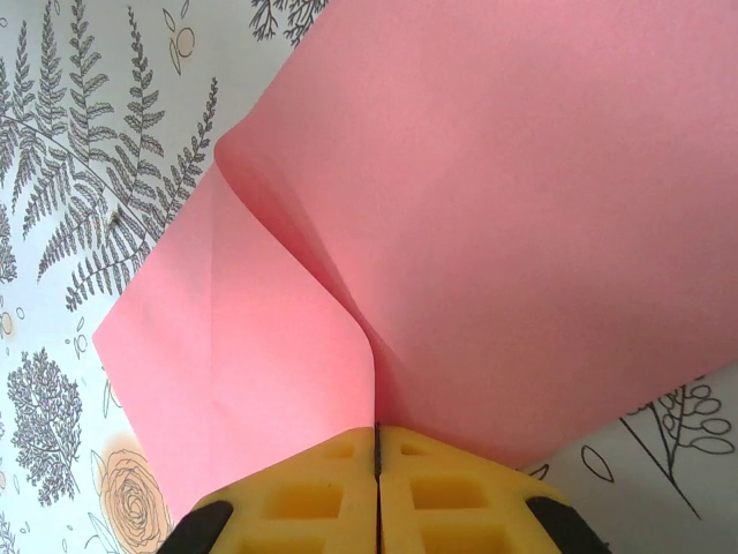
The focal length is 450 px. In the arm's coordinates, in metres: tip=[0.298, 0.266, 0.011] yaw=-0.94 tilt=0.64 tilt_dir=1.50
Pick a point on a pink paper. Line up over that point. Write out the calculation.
Pink paper: at (236, 364)
Where the gripper would land: (382, 444)
Error right in the image ~ -0.042 m
Error up in the image ~ 0.013 m
Image right, in the arm's axes = (cos(yaw), sin(yaw)) = (cos(-0.94), sin(-0.94)) = (0.590, -0.808)
Image up, in the arm's axes = (-sin(yaw), cos(yaw)) = (0.808, 0.590)
Move = error right * image right + error up * image up = -0.042 * (0.590, -0.808) + 0.013 * (0.808, 0.590) = (-0.014, 0.042) m
New position = tip + move = (0.298, 0.266) + (-0.014, 0.042) = (0.284, 0.308) m
Distance to move = sqrt((-0.014)**2 + 0.042**2) = 0.044 m
Lined up already (within 0.02 m)? 0.044 >= 0.02, so no
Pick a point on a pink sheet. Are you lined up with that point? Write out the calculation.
Pink sheet: at (503, 176)
Where the gripper would land: (382, 444)
Error right in the image ~ 0.025 m
Error up in the image ~ 0.053 m
Image right, in the arm's axes = (cos(yaw), sin(yaw)) = (cos(-0.94), sin(-0.94)) = (0.590, -0.808)
Image up, in the arm's axes = (-sin(yaw), cos(yaw)) = (0.808, 0.590)
Move = error right * image right + error up * image up = 0.025 * (0.590, -0.808) + 0.053 * (0.808, 0.590) = (0.058, 0.011) m
New position = tip + move = (0.298, 0.266) + (0.058, 0.011) = (0.356, 0.277) m
Distance to move = sqrt(0.058**2 + 0.011**2) = 0.059 m
Lined up (within 0.02 m)? 0.059 >= 0.02, so no
